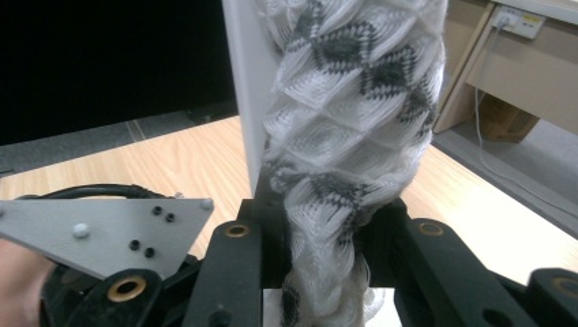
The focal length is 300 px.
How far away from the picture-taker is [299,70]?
0.07 m

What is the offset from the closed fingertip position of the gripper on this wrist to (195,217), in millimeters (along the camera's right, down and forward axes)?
(-56, 21, 39)

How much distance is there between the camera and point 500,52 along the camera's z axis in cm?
130.3

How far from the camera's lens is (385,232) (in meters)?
0.08

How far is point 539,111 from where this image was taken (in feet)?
4.16

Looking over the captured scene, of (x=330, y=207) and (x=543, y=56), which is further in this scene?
(x=543, y=56)

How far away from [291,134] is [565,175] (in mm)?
2061

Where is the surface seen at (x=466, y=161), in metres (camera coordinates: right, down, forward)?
(0.928, -0.010, 1.533)

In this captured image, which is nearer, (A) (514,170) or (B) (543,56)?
(B) (543,56)

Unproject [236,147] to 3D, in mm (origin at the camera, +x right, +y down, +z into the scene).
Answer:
(-71, -21, 408)

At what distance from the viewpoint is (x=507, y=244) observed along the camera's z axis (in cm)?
33.1

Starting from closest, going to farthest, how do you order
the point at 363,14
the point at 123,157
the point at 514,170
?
the point at 363,14
the point at 123,157
the point at 514,170

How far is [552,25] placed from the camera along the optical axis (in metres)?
1.13

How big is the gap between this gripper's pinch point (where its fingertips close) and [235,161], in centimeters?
28.6

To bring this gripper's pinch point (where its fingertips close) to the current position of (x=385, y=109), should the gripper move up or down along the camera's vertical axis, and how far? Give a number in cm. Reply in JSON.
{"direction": "up", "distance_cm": 1.9}

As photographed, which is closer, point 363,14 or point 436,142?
point 363,14

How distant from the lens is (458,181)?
0.41 meters

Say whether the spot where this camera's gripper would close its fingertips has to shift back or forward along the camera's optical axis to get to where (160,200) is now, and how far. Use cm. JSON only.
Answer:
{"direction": "forward", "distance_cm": 3.3}

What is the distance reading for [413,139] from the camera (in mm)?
72

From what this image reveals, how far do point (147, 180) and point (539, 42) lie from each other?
60.03 inches

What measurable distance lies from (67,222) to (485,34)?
165.6cm

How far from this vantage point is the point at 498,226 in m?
0.35

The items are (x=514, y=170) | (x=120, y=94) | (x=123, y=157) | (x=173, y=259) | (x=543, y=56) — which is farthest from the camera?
(x=514, y=170)

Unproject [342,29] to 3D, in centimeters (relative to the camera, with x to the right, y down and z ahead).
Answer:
(1.2, -2.9, 6.3)

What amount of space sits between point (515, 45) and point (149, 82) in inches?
57.89

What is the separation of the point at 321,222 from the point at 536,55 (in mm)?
1584

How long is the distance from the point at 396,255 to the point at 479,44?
5.367 feet
